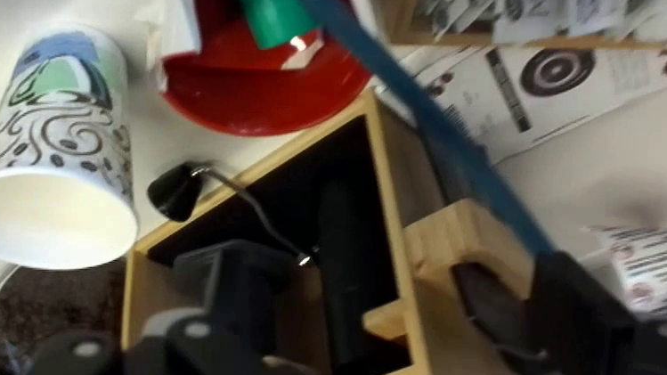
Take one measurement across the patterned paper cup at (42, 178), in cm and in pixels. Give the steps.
Actual size ~ 12.2 cm
Edge pixels: (32, 44), (49, 268)
Size in the image = sqrt((49 - 32)**2 + (268 - 44)**2) = 225 px
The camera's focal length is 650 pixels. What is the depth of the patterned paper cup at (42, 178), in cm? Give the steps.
Depth = focal length * actual size / size in the image = 650 * 12.2 / 225 = 35.2 cm
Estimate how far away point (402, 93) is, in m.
0.211
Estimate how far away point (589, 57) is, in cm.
39.9
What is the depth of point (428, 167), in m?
0.409
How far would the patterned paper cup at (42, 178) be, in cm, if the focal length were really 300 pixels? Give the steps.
Depth = focal length * actual size / size in the image = 300 * 12.2 / 225 = 16.3 cm
